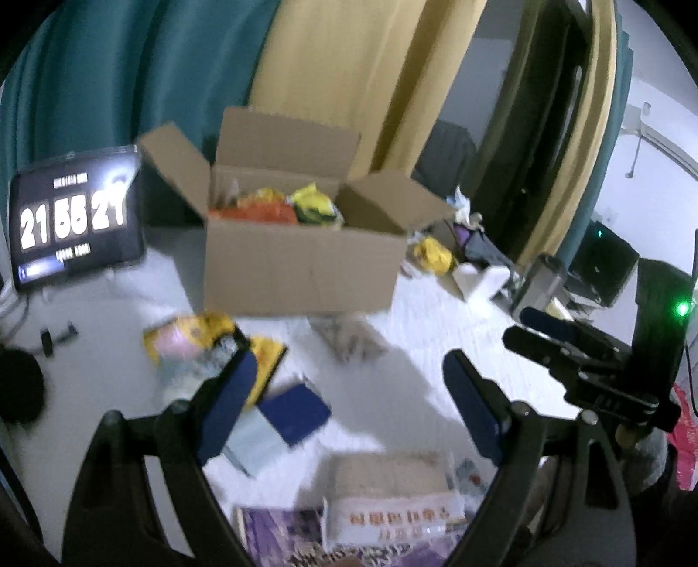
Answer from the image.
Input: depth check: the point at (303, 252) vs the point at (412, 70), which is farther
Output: the point at (412, 70)
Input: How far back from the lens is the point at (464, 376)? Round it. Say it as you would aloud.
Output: nine centimetres
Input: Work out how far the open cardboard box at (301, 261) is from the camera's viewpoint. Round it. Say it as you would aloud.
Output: thirty centimetres
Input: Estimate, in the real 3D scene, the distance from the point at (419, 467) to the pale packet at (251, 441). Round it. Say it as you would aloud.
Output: fifteen centimetres
